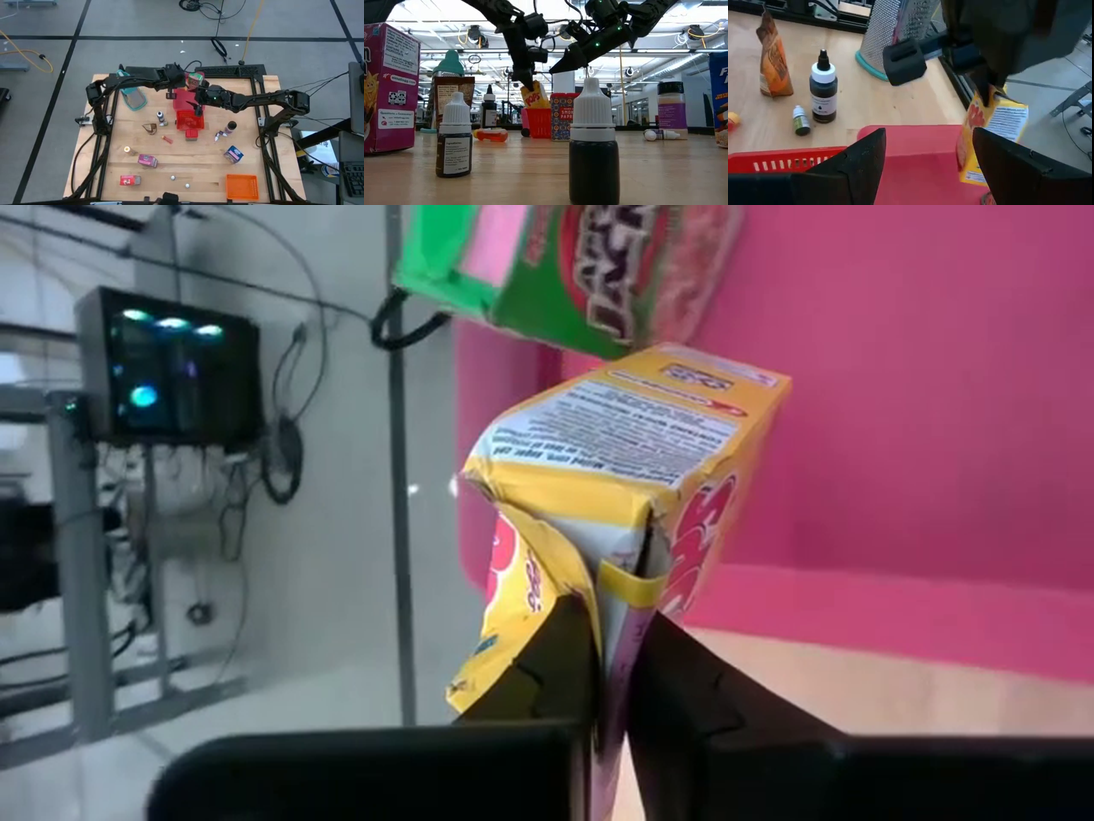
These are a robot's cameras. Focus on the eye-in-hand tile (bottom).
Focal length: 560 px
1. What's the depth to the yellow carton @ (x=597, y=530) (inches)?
3.2 inches
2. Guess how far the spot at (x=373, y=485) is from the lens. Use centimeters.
174.2 centimeters
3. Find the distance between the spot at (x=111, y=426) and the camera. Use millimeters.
1761 millimeters
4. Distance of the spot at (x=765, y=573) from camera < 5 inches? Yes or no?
No
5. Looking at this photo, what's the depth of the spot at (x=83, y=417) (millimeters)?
1820 millimeters
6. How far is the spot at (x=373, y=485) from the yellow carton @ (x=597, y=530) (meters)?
1.757 meters
